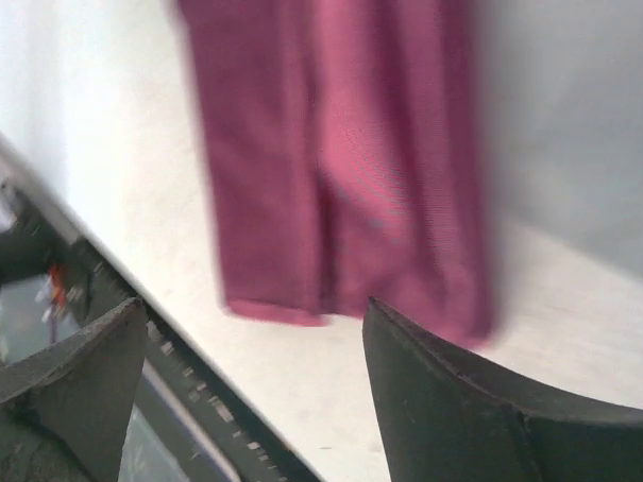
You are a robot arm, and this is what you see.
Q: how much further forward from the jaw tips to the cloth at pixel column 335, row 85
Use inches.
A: 4.0 inches
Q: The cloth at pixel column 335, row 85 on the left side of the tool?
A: nope
